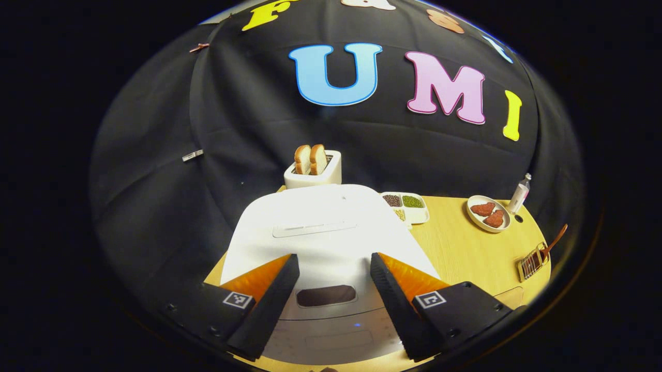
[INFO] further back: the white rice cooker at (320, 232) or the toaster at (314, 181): toaster
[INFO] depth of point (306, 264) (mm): 171
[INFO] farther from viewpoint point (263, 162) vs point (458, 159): point (263, 162)
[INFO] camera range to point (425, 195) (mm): 626
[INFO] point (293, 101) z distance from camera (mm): 515
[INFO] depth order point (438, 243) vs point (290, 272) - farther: point (438, 243)
